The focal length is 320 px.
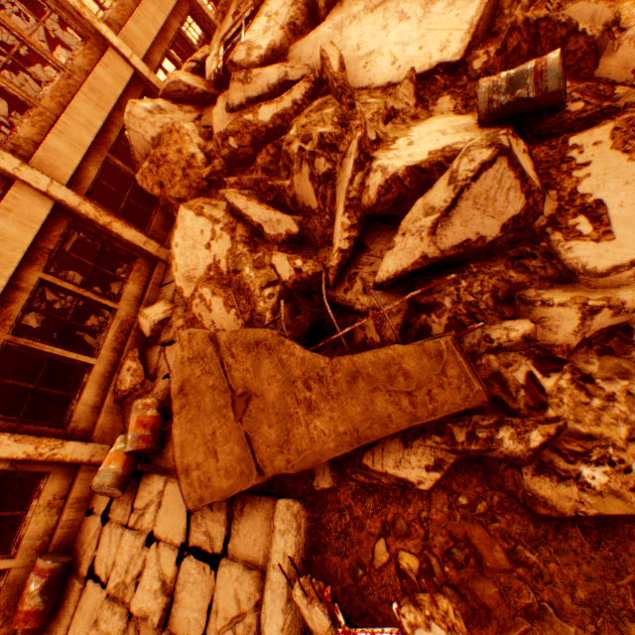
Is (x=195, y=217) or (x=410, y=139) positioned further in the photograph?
(x=195, y=217)

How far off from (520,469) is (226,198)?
555 centimetres

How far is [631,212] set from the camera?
9.62 feet

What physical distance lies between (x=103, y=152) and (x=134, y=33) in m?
4.23

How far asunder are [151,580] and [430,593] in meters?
4.25

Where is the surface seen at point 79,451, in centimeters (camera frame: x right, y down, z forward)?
(-475, 269, 635)

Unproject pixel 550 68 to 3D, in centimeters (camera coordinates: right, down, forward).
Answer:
(245, -262, 335)

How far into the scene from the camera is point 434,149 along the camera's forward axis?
3.71m

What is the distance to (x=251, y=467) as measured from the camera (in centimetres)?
360

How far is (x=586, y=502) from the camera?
278cm

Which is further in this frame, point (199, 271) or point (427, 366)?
point (199, 271)

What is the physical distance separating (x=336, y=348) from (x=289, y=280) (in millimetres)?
1214

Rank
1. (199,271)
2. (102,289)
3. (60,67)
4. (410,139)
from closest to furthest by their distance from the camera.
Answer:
1. (410,139)
2. (199,271)
3. (60,67)
4. (102,289)

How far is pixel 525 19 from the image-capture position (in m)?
4.24

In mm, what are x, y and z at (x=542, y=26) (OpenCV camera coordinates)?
(2969, -3848, 4195)

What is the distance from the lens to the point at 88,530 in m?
5.97

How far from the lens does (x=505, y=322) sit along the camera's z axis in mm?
3285

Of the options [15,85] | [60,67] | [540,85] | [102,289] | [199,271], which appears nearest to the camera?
[540,85]

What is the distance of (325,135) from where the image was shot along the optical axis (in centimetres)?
432

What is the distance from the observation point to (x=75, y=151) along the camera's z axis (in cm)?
736

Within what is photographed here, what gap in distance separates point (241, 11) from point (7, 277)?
8.15 meters

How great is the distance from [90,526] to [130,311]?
14.8 ft
